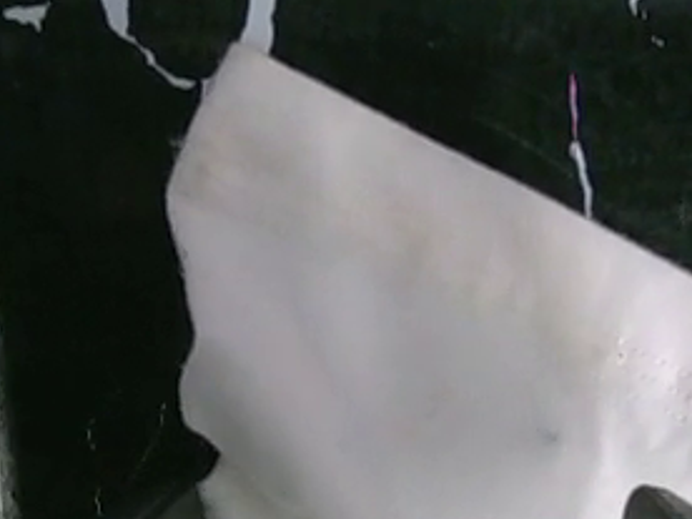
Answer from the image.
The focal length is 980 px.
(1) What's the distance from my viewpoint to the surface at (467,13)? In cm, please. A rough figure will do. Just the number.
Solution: 15
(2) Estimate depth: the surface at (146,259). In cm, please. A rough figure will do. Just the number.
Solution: 15
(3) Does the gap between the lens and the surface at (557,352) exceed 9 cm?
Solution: Yes
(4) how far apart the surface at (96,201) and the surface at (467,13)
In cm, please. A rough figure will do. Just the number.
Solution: 6
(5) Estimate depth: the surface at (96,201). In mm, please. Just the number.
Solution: 144
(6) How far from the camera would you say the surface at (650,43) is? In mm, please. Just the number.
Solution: 153
